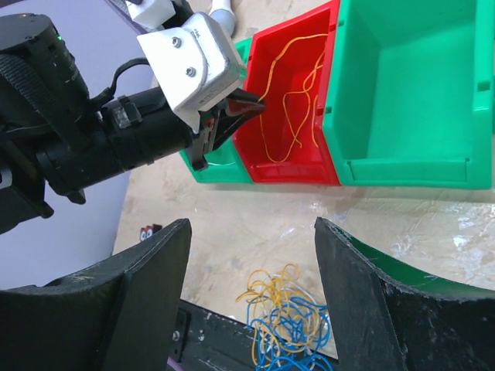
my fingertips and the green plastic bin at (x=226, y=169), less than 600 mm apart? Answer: yes
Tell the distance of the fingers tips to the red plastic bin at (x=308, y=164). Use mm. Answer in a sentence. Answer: The straight-line distance between the gripper tips and the red plastic bin at (x=308, y=164) is 179 mm.
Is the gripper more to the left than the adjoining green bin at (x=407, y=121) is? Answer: yes
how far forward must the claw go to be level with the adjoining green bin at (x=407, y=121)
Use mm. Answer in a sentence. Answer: Along where the gripper points, the separation between its tips and the adjoining green bin at (x=407, y=121) is 159 mm.
